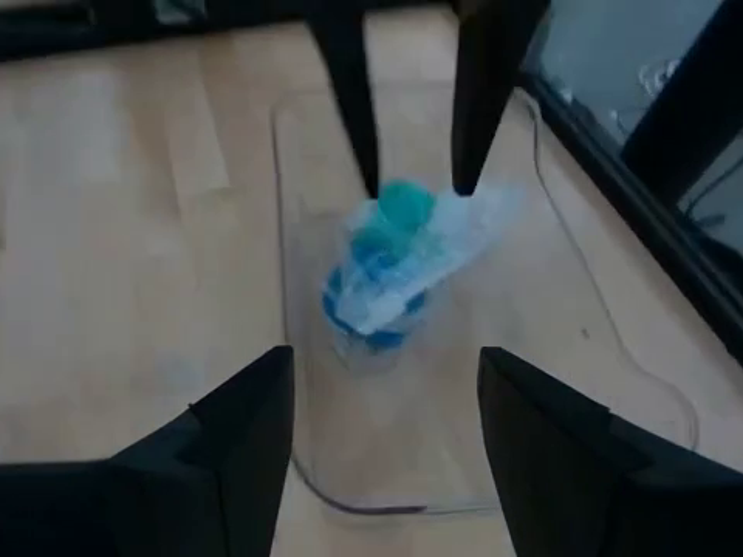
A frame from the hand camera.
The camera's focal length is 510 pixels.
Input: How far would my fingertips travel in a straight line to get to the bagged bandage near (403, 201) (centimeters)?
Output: 21.8 cm.
